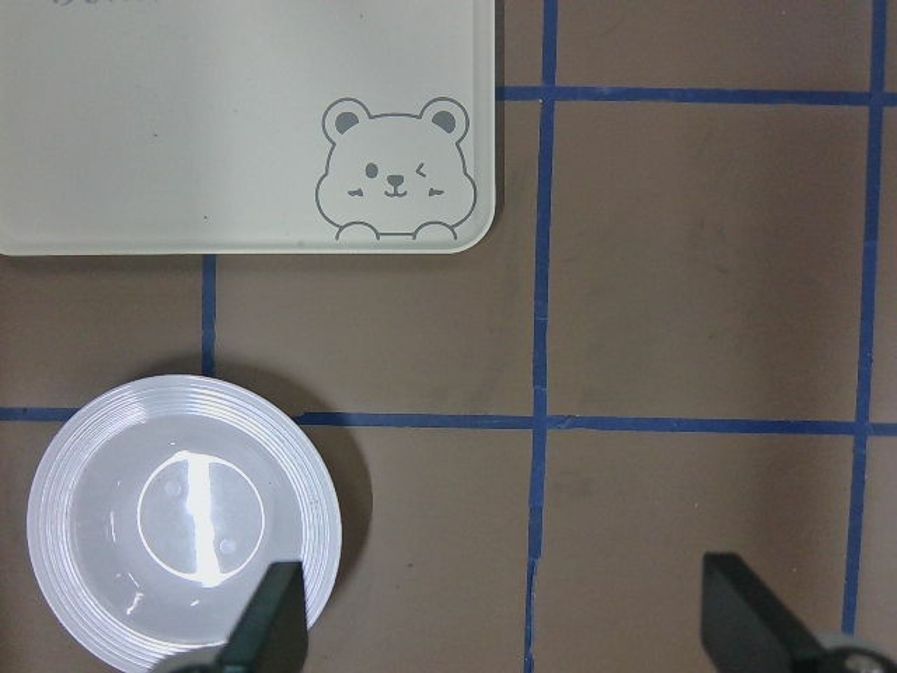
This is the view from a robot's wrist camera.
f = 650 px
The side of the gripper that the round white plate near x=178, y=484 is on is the left.
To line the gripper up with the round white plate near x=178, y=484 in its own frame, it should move 21.3 cm to the left and 8.5 cm down.
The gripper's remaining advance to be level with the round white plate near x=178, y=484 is 30.9 cm.
